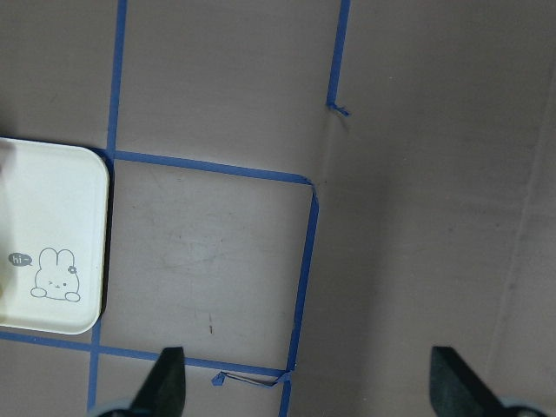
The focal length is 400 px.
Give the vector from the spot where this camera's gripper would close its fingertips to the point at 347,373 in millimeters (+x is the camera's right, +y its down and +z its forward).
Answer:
(69, 143, 334)

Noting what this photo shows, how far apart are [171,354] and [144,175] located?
0.358 m

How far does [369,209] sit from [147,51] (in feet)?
1.001

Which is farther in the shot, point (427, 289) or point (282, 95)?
point (427, 289)

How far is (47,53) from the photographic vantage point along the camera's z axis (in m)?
0.445

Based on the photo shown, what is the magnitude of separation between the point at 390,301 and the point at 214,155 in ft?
0.882

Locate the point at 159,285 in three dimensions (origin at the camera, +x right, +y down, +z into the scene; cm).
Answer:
(-14.4, 9.0, 48.1)

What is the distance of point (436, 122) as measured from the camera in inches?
17.73

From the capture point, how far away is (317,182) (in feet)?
1.514

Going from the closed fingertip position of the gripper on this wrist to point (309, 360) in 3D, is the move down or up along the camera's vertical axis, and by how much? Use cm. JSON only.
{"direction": "down", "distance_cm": 12.6}

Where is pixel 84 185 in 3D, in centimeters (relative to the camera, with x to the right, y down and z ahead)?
(-22.5, -2.9, 46.3)

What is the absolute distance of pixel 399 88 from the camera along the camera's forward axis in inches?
17.54

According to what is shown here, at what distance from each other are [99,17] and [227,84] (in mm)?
156

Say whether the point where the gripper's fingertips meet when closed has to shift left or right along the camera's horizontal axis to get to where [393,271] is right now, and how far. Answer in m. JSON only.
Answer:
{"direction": "right", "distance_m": 0.122}

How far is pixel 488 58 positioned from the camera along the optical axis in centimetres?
44.0

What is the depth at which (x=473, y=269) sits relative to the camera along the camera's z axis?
473 millimetres

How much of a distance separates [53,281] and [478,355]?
0.520 m

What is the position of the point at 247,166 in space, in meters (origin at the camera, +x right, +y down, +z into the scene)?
(-0.038, -0.050, 0.460)

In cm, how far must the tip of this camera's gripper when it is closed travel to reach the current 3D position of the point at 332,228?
31.4

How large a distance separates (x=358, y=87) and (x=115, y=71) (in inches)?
10.60

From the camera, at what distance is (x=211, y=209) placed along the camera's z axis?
46.7cm

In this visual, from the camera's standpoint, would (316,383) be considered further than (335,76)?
Yes

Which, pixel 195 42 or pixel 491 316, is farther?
pixel 491 316

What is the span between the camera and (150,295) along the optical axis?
483 mm

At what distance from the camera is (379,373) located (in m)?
0.493
